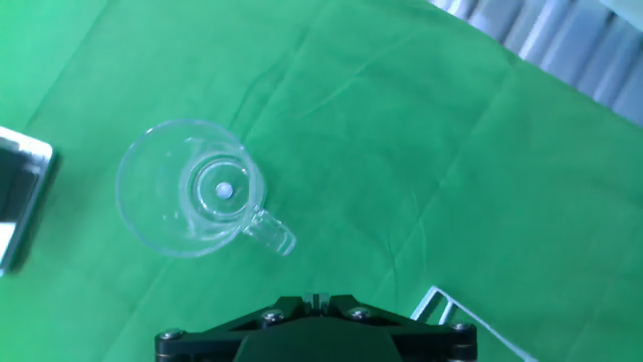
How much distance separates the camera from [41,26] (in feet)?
1.39

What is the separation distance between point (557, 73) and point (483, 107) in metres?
0.08

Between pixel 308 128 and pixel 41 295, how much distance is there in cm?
28.9

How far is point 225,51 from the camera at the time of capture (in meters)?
0.43

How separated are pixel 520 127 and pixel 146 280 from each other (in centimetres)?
37.7

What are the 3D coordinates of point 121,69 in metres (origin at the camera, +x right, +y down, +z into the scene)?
(-0.190, -0.100, 0.426)

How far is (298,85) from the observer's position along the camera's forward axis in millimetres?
429

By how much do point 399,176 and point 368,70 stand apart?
0.341ft

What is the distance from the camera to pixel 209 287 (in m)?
0.42

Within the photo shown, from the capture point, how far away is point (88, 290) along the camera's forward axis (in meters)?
0.42

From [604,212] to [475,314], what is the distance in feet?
0.50

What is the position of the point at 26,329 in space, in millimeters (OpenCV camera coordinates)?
(-273, 140, 416)

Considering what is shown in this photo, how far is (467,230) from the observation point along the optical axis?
0.42 m

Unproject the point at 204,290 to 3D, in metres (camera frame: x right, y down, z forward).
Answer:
(-0.111, 0.105, 0.420)

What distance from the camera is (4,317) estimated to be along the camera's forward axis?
416 millimetres

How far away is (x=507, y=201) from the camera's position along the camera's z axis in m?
0.43

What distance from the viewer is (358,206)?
0.42 metres

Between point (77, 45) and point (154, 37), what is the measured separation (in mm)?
71
